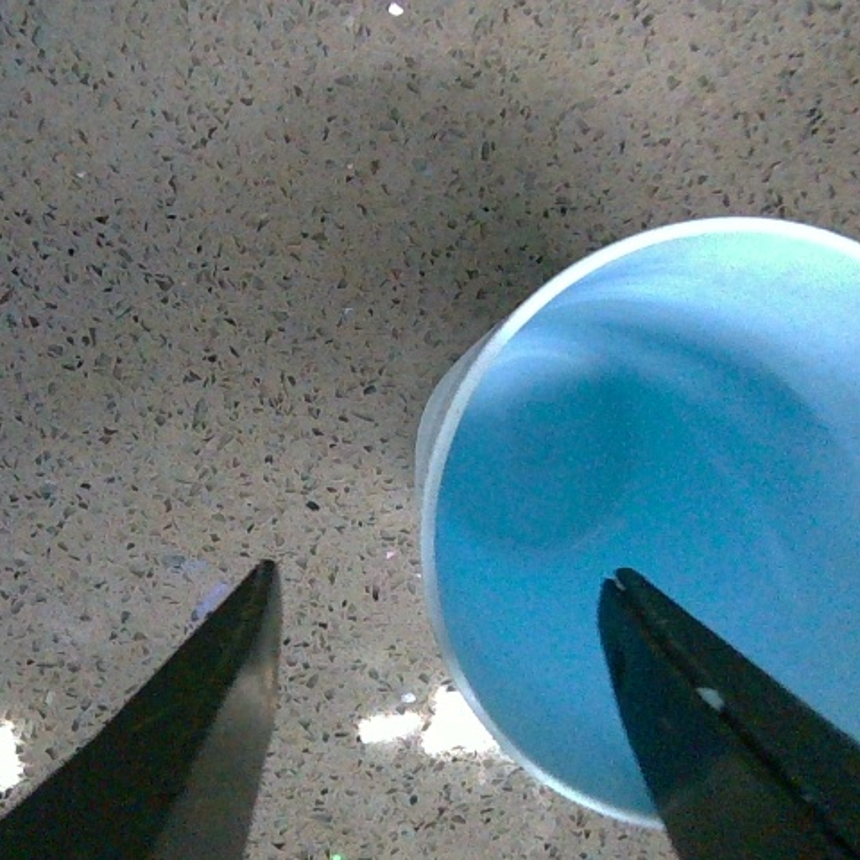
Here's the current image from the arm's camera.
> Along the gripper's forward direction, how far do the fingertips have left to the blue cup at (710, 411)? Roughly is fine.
I'd say 2 inches.
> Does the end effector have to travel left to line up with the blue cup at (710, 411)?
No
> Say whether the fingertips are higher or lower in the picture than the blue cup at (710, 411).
In the picture, the fingertips appear lower than the blue cup at (710, 411).
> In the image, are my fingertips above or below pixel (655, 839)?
In the image, the fingertips are above pixel (655, 839).
